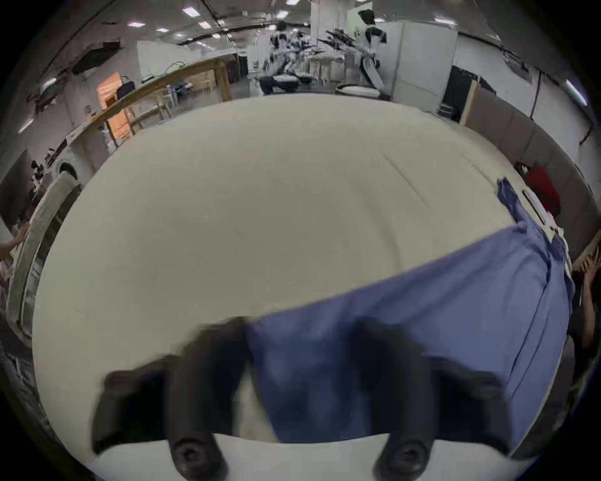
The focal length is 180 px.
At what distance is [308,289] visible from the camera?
0.124 meters

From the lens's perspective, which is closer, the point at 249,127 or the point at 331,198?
the point at 331,198

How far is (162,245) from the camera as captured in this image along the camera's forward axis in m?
0.148

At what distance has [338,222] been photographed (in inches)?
6.31

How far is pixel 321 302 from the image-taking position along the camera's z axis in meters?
0.119

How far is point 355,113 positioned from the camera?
39.7cm

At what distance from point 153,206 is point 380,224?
279 millimetres

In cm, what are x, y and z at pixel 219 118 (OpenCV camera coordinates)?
(-23.0, -34.6, 39.2)

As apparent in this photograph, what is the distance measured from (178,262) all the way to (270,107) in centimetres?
51.1

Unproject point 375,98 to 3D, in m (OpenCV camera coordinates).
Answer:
(0.914, -1.751, 1.600)

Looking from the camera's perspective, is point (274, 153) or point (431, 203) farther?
point (274, 153)

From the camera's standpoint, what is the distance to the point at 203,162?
238mm

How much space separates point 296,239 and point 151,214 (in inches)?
7.58

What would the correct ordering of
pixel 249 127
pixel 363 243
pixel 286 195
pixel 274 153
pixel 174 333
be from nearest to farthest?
1. pixel 174 333
2. pixel 363 243
3. pixel 286 195
4. pixel 274 153
5. pixel 249 127

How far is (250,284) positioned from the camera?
0.415 feet

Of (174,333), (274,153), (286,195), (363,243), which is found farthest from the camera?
(274,153)

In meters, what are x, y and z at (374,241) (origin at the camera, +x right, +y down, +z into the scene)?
(0.065, 0.000, 0.148)

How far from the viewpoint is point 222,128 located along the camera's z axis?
1.085 feet

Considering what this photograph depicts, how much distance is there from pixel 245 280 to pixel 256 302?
0.064ft

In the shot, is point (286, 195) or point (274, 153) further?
point (274, 153)

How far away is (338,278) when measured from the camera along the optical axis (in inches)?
5.06

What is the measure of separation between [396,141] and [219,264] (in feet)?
1.214

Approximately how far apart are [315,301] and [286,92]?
367.2 cm
